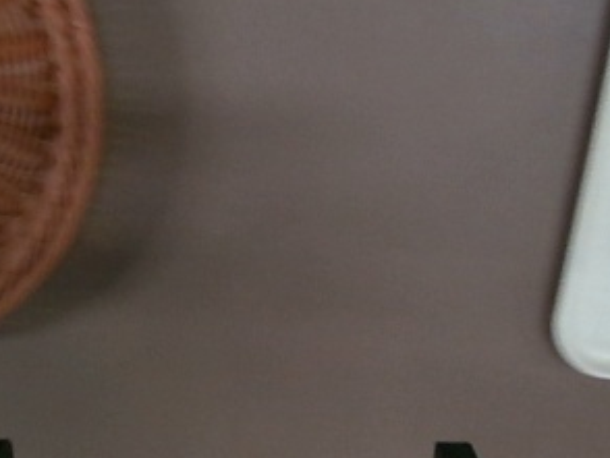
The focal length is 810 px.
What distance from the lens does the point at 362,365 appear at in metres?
0.484

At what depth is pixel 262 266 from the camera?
18.51 inches

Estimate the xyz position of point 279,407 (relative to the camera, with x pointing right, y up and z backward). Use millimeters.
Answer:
(-16, -109, -495)

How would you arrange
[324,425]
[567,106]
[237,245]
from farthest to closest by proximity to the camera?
[324,425], [237,245], [567,106]

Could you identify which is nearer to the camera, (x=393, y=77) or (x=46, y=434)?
(x=393, y=77)

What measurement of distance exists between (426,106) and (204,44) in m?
0.126

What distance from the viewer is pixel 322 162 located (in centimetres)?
45.0

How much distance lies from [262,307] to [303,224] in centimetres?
5.7

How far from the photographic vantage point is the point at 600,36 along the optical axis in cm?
42.2

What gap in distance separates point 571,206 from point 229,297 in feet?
0.662

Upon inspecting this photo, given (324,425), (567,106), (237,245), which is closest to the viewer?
(567,106)

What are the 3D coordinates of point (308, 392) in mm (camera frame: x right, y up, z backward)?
(2, -99, -491)

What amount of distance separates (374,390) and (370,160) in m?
0.141

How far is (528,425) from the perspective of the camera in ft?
1.601

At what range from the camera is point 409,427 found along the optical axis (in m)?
0.494

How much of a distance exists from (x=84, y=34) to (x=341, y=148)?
151 millimetres

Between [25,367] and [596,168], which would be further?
[25,367]

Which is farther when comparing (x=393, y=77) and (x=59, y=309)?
(x=59, y=309)

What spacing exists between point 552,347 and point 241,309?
183 mm

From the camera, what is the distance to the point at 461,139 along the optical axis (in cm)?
44.2

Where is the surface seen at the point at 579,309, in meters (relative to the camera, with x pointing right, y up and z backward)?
(0.156, -0.046, -0.460)

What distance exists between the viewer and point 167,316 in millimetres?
482

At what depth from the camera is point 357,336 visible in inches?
18.86
